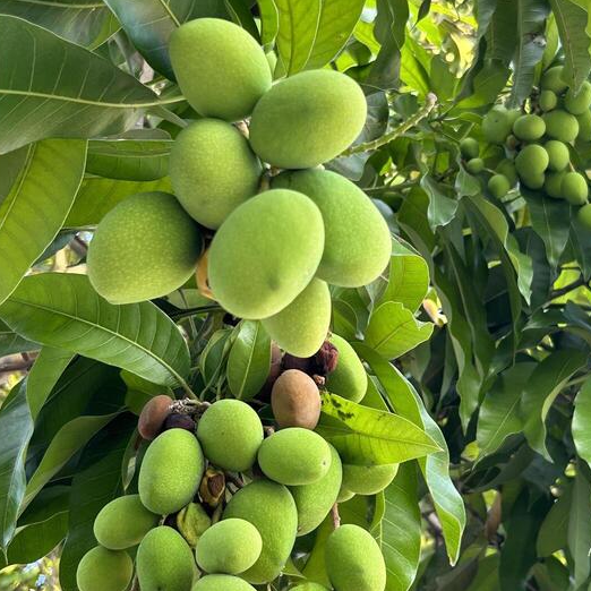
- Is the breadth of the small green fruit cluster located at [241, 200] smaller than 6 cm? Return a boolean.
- false
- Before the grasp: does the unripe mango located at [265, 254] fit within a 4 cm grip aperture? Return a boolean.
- false
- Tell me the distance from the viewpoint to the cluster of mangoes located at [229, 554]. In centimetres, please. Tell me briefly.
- About 91.8 cm.
